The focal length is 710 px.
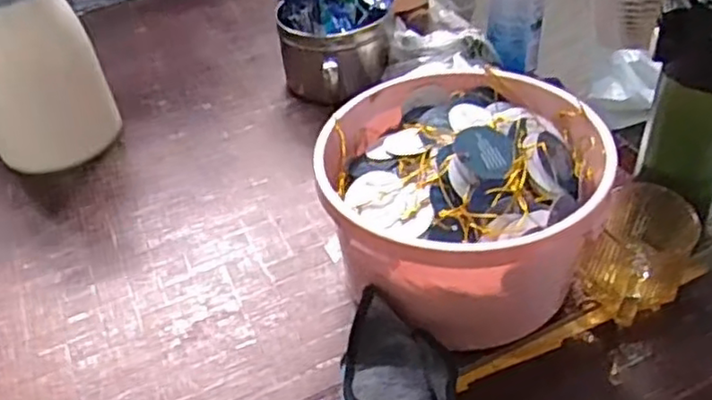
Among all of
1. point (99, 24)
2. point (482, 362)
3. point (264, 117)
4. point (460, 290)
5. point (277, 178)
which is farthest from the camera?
point (99, 24)

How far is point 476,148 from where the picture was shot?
529 mm

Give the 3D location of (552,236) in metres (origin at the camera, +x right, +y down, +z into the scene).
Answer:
(0.129, 0.024, 0.464)

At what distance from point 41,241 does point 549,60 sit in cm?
95.1

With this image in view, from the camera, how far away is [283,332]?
0.596 meters

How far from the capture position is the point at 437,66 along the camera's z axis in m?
0.789

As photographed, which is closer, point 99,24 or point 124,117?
point 124,117

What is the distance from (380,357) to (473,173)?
15.0cm

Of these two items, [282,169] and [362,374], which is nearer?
[362,374]

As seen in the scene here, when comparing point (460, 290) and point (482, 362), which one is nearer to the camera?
point (460, 290)

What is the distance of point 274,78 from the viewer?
90.3cm

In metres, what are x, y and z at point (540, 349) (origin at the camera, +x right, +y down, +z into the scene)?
(0.148, 0.120, 0.569)

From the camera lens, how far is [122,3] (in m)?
1.123

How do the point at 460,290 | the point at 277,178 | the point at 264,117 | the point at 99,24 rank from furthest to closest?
1. the point at 99,24
2. the point at 264,117
3. the point at 277,178
4. the point at 460,290

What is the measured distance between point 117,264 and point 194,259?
0.073 m

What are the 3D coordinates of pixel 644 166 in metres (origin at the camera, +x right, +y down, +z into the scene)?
(0.238, -0.028, 0.584)

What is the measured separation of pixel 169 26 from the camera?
104.2cm

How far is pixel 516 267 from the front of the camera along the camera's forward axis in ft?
1.582

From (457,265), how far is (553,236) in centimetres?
6.7

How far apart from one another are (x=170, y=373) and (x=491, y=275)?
0.893 feet

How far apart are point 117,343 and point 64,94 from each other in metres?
0.309

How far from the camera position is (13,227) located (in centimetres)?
72.6

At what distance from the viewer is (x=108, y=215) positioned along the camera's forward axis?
0.730m
